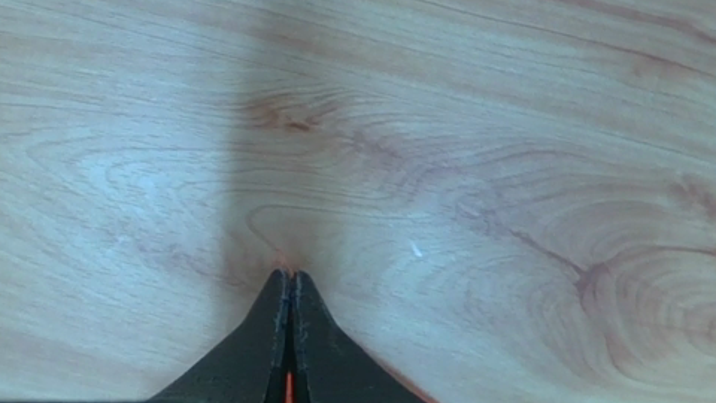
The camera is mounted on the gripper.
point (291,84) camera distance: 13.6 cm
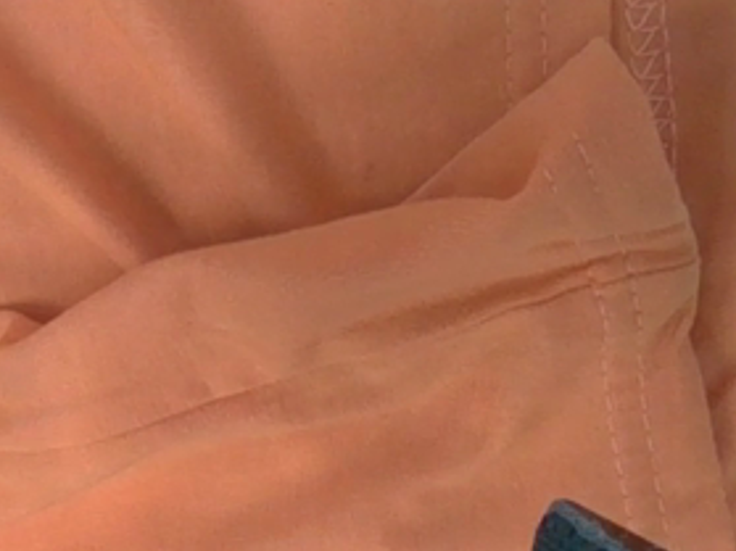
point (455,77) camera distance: 20.7 cm
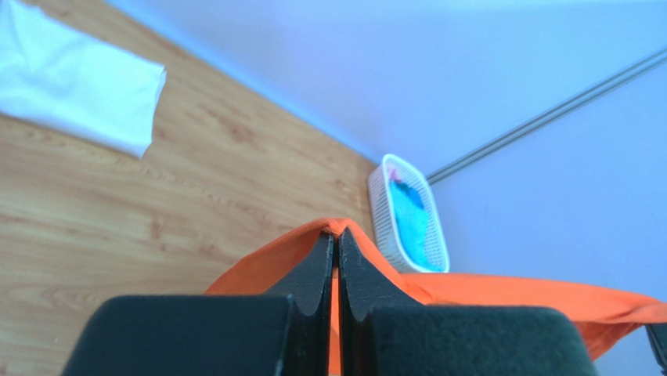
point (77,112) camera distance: 48.1 cm
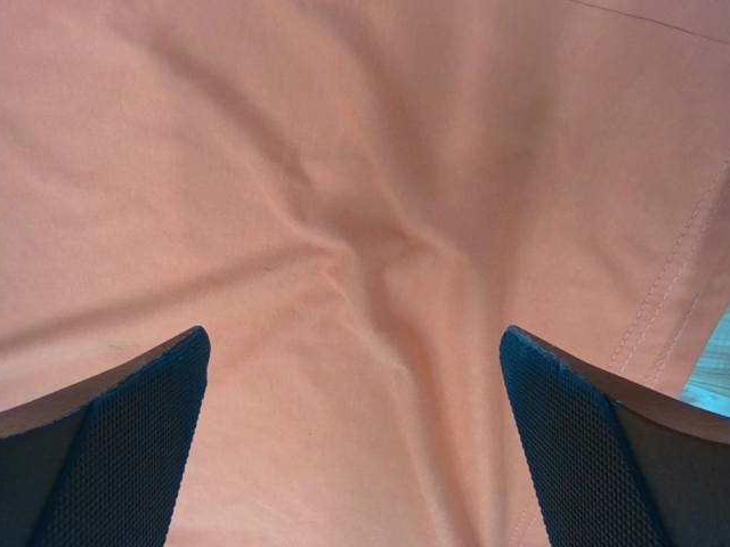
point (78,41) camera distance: 20.4 cm
